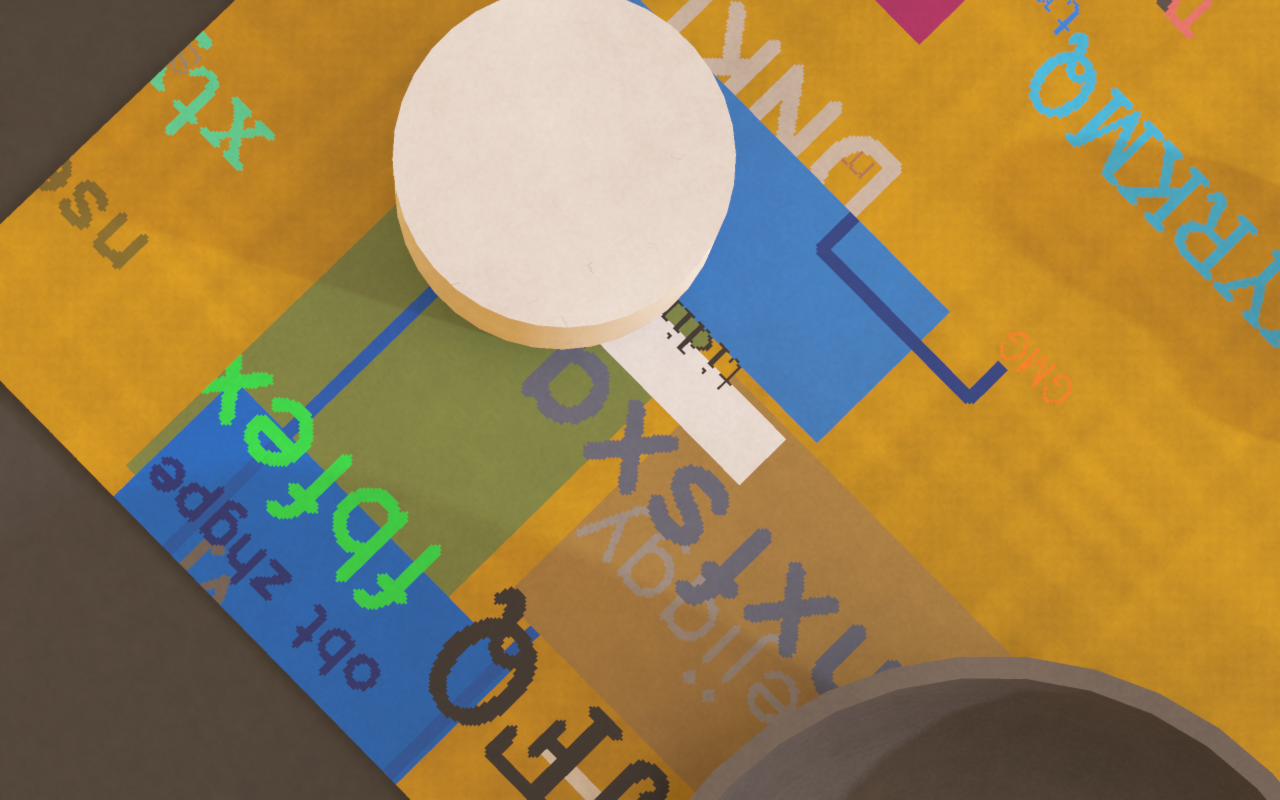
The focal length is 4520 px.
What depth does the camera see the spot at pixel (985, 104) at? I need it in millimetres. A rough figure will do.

Approximately 670 millimeters.

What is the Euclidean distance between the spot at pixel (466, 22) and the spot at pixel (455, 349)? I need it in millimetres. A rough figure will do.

51 millimeters

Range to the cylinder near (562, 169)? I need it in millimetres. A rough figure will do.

Somewhere near 639 millimeters.

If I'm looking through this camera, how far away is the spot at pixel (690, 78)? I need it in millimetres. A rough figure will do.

Its depth is about 641 millimeters.

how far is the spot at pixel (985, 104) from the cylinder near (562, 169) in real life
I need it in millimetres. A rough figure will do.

71 millimeters

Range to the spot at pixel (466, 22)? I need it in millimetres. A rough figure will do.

That's 640 millimeters.

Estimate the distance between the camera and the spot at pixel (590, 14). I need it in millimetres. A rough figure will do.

641 millimeters.

